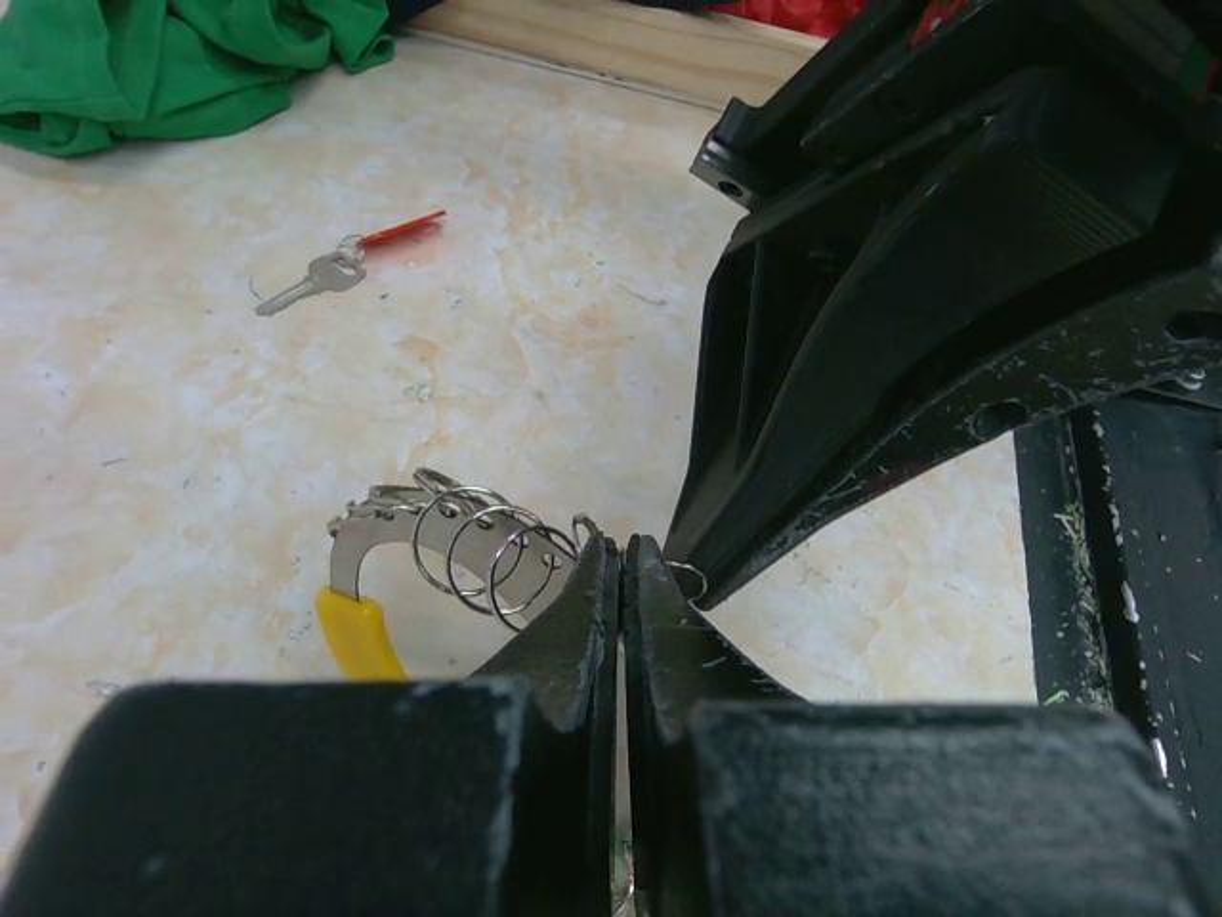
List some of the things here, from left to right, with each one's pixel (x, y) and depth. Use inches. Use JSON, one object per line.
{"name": "green cloth", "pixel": [79, 77], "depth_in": 13.4}
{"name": "silver key", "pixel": [333, 272], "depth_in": 13.9}

